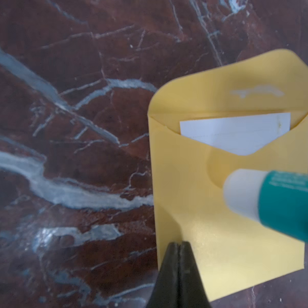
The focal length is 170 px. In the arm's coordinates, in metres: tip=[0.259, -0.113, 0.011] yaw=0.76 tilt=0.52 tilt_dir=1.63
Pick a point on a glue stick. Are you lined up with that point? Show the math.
Glue stick: pixel (289, 202)
Spot straight below the gripper: (176, 246)
Offset right in the picture ≈ 0.025 m
Offset up in the picture ≈ 0.037 m
Picture right, in the arm's axes = (cos(yaw), sin(yaw)) = (cos(0.76), sin(0.76)) = (0.725, 0.689)
Picture up, in the arm's axes = (-sin(yaw), cos(yaw)) = (-0.689, 0.725)
Move = offset right · picture right + offset up · picture up = 0.025 · (0.725, 0.689) + 0.037 · (-0.689, 0.725) = (-0.007, 0.044) m
Goal = tip + move = (0.259, -0.113) + (-0.007, 0.044) = (0.252, -0.069) m
Distance to move = √((-0.007)² + 0.044²) = 0.045 m
Lined up (within 0.02 m)? 0.045 ≥ 0.02, so no
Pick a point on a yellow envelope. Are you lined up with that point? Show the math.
Yellow envelope: pixel (227, 239)
Spot straight below the gripper: (176, 246)
Offset right in the picture ≈ 0.033 m
Offset up in the picture ≈ -0.003 m
Picture right, in the arm's axes = (cos(yaw), sin(yaw)) = (cos(0.76), sin(0.76)) = (0.725, 0.689)
Picture up, in the arm's axes = (-sin(yaw), cos(yaw)) = (-0.689, 0.725)
Move = offset right · picture right + offset up · picture up = 0.033 · (0.725, 0.689) + (-0.003) · (-0.689, 0.725) = (0.026, 0.021) m
Goal = tip + move = (0.259, -0.113) + (0.026, 0.021) = (0.285, -0.092) m
Distance to move = √(0.026² + 0.021²) = 0.033 m
Lined up (within 0.02 m)? 0.033 ≥ 0.02, so no
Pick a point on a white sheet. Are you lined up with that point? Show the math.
White sheet: pixel (234, 132)
Spot straight below the gripper: (176, 246)
Offset right in the picture ≈ 0.036 m
Offset up in the picture ≈ 0.061 m
Picture right, in the arm's axes = (cos(yaw), sin(yaw)) = (cos(0.76), sin(0.76)) = (0.725, 0.689)
Picture up, in the arm's axes = (-sin(yaw), cos(yaw)) = (-0.689, 0.725)
Move = offset right · picture right + offset up · picture up = 0.036 · (0.725, 0.689) + 0.061 · (-0.689, 0.725) = (-0.016, 0.069) m
Goal = tip + move = (0.259, -0.113) + (-0.016, 0.069) = (0.243, -0.044) m
Distance to move = √((-0.016)² + 0.069²) = 0.071 m
Lined up (within 0.02 m)? 0.071 ≥ 0.02, so no
